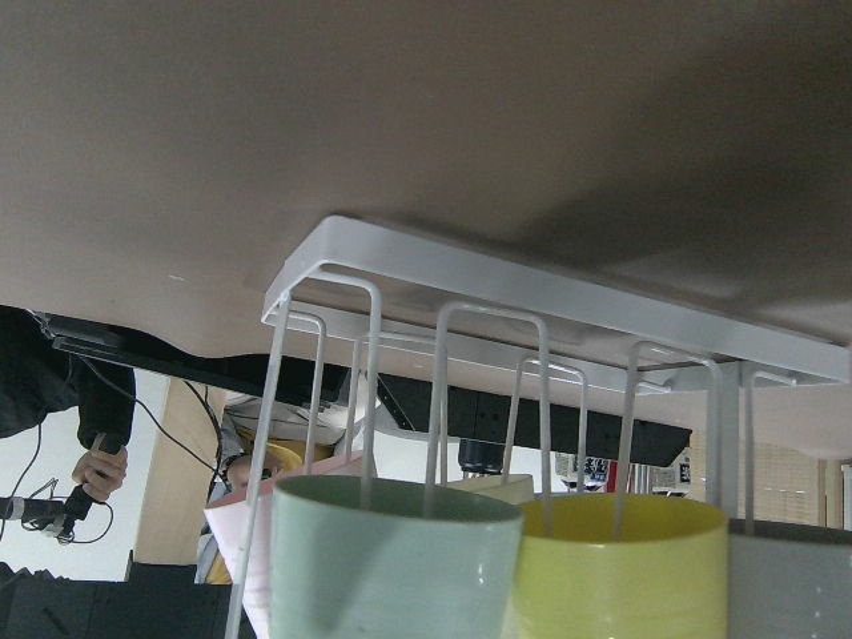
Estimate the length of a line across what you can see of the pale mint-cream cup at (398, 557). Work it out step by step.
Physical span ≈ 6.7 cm
Opposite edges: (272, 557), (515, 557)
Span in pixels = 515 - 272 = 243 px
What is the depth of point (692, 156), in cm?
12.5
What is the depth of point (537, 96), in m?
0.112
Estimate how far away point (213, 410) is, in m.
1.050
